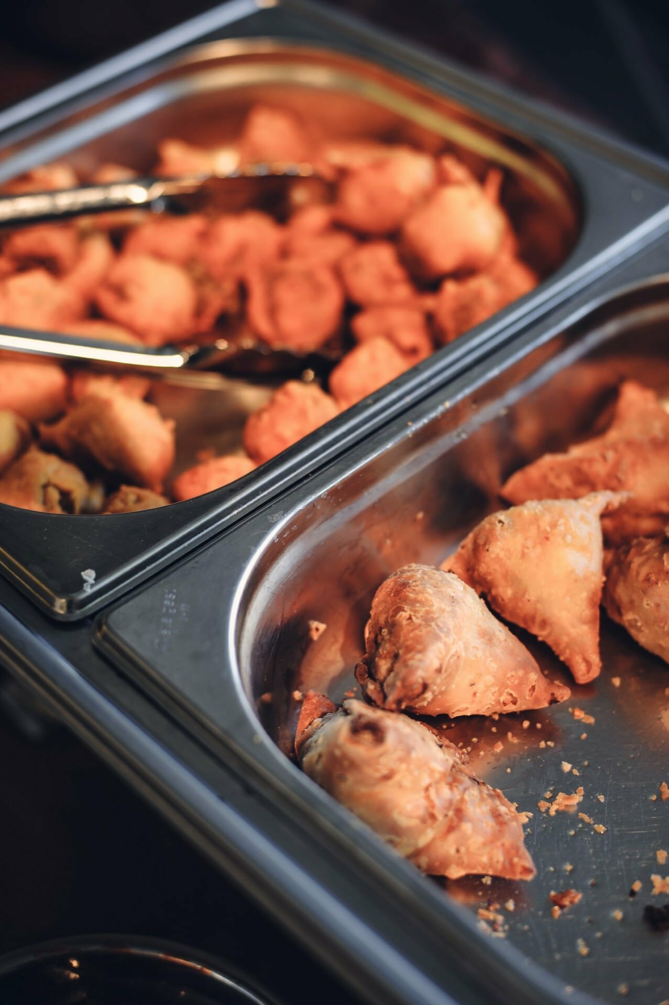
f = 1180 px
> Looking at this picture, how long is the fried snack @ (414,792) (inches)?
4
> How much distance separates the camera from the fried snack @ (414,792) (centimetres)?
38
